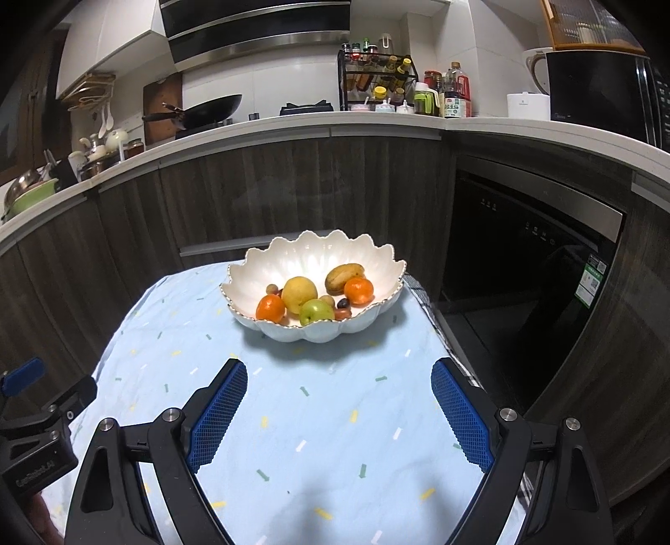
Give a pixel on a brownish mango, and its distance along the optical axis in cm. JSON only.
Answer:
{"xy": [343, 276], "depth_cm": 42.6}

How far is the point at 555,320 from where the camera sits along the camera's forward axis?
388mm

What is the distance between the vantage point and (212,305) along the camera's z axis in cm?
43.4

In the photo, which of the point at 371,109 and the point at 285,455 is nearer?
the point at 285,455

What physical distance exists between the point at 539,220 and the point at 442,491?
1.682 ft

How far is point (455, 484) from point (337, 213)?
0.780 meters

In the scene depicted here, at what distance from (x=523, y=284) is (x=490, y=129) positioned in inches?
14.83

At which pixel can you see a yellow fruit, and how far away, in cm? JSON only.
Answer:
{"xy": [299, 294], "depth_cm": 36.3}

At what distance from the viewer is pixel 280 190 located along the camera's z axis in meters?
0.755

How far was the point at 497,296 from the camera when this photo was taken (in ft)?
1.987

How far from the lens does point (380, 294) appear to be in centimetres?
40.6

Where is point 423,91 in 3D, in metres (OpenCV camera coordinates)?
(0.337, -0.792, 0.771)

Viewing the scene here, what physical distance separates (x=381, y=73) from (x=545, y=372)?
1.230 metres

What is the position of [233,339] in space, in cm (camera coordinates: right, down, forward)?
(-15.8, 7.5, 36.0)

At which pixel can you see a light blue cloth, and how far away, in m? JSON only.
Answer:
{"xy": [293, 419], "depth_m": 0.252}

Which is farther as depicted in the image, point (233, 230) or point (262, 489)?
point (233, 230)

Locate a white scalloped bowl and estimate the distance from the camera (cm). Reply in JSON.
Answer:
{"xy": [301, 256], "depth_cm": 50.6}

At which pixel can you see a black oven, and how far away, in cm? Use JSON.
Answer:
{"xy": [524, 259], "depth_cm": 47.6}

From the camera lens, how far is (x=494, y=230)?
0.577 metres

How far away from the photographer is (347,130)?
2.188ft

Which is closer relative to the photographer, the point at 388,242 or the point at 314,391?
the point at 314,391

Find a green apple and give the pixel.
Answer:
(315,312)

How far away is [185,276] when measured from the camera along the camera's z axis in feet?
1.718
